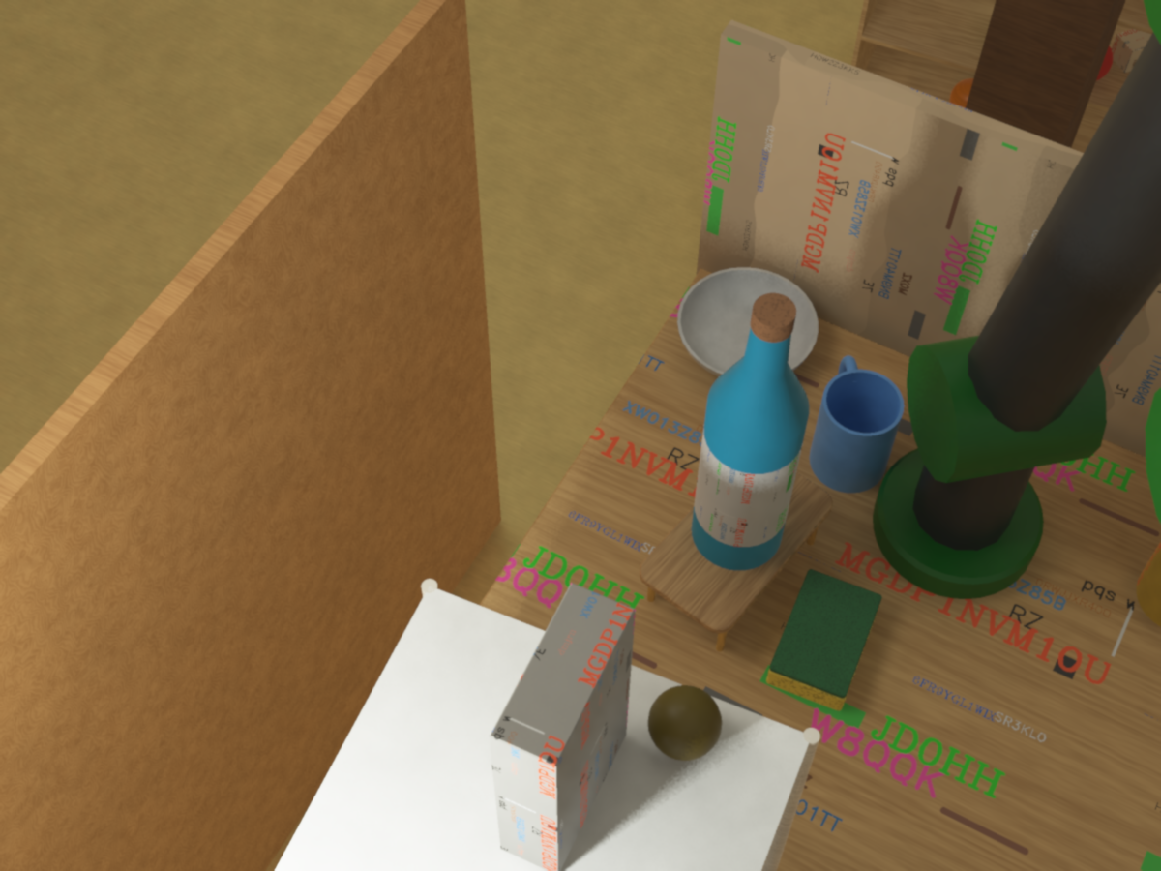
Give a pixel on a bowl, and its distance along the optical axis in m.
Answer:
(729,314), 1.561 m

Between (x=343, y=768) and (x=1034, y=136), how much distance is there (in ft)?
2.430

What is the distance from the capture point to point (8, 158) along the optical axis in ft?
8.674

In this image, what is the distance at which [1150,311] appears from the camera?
1360mm

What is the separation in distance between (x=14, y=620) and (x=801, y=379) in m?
0.724

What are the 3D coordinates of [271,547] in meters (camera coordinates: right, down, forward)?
(-0.306, 0.111, 1.611)

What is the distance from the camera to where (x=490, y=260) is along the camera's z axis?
2532 mm

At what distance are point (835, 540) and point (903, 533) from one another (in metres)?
0.064

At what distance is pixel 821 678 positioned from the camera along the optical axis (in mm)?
1322

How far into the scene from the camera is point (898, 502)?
1410 mm

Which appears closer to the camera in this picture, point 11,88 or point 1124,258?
point 1124,258

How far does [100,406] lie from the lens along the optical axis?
122.3cm

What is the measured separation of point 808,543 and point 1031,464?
0.237 m

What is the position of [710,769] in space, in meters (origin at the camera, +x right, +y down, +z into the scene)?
(0.080, 0.206, 1.004)

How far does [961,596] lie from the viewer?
1.390m

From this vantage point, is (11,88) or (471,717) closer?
(471,717)

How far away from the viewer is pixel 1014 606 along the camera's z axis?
139.4 centimetres

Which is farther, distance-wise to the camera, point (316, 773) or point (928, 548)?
point (316, 773)

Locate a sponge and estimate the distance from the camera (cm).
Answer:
[823, 640], 134.1 cm
